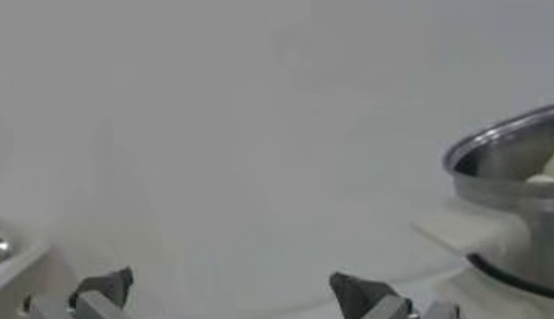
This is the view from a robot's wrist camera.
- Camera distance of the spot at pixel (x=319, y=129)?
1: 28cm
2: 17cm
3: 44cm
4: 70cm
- 4
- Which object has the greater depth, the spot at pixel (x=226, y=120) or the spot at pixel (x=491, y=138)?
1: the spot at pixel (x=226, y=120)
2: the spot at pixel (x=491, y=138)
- 1
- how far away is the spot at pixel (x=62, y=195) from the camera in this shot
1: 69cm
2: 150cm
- 1
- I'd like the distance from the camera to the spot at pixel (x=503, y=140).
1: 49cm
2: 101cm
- 1
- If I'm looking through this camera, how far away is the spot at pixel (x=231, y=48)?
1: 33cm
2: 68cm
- 2
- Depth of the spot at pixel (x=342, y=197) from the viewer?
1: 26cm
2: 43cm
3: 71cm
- 3
